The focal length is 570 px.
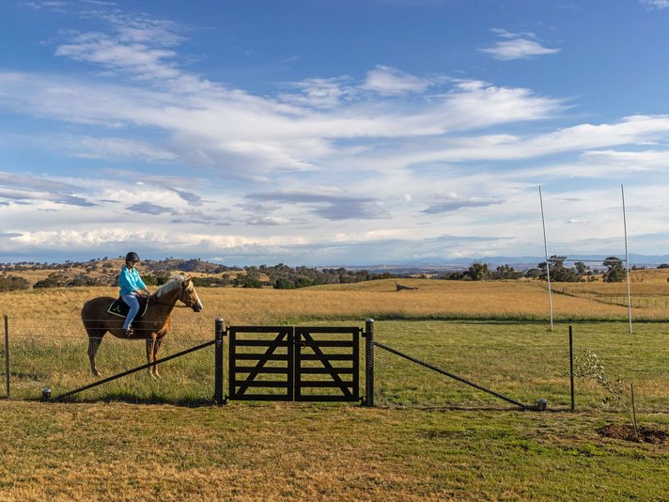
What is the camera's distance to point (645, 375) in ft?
47.5

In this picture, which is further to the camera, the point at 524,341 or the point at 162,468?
the point at 524,341

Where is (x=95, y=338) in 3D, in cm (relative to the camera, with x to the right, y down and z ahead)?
(-546, 201, 1298)

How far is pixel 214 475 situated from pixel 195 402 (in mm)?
4102

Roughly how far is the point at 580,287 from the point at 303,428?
73.5 meters

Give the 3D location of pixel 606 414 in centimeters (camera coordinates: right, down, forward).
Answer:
(478, 287, 1001)

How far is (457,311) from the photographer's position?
3858 centimetres

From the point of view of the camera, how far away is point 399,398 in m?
11.4

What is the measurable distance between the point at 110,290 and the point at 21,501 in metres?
45.5

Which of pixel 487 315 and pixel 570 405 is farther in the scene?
pixel 487 315

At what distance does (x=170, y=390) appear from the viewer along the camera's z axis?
11.2 metres

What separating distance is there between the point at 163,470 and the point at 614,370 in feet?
42.0

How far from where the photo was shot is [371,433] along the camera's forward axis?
8.72 metres

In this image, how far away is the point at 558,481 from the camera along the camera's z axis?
6.69 m

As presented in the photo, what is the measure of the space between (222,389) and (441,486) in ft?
17.3

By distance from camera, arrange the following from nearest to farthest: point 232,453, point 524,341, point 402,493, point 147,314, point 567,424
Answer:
point 402,493, point 232,453, point 567,424, point 147,314, point 524,341

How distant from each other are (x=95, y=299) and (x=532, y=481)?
38.4ft

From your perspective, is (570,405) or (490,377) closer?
(570,405)

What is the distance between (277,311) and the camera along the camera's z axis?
117ft

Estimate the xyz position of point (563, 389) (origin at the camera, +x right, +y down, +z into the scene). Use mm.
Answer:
(4993, 3029, 12421)

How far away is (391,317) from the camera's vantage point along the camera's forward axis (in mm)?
37161

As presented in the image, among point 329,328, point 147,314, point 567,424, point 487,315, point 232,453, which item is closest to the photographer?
point 232,453

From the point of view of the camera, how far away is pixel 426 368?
1522 cm
